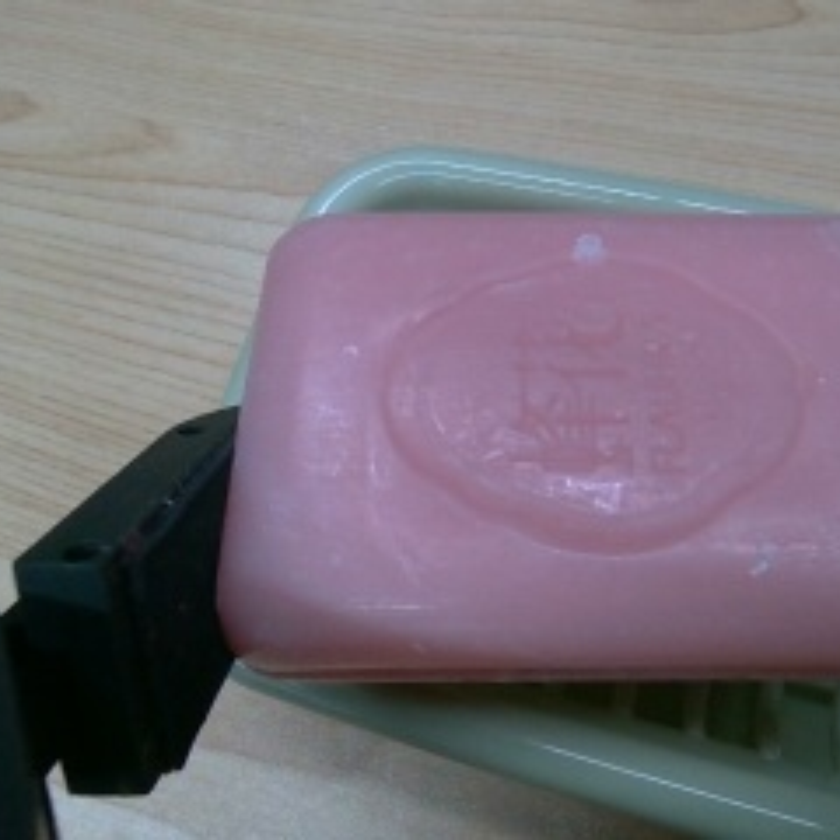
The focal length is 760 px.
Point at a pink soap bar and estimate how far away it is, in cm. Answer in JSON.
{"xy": [593, 460], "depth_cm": 7.0}
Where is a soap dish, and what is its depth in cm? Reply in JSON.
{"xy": [736, 761], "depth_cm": 9.1}
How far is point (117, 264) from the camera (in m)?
0.159
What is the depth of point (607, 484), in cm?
6.9
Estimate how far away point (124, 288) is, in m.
0.157
